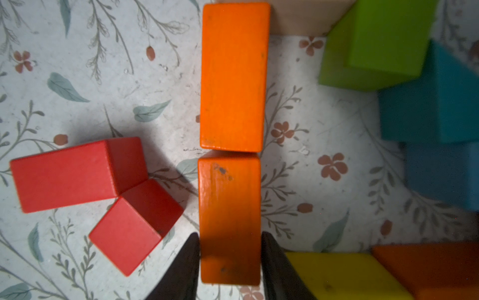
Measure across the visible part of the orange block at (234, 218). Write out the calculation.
Physical span ≈ 2.9 cm
Opposite edges: (199, 218), (260, 218)
Apparent span = 260 − 199 = 61 px
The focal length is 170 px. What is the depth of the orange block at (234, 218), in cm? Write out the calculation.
Distance from the camera = focal length × physical span / apparent span = 170 × 2.9 / 61 = 8.1 cm
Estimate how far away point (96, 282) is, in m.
0.123
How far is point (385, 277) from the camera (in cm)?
8.7
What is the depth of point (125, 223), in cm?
8.5
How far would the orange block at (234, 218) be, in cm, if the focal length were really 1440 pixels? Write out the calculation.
Distance from the camera = focal length × physical span / apparent span = 1440 × 2.9 / 61 = 68.5 cm
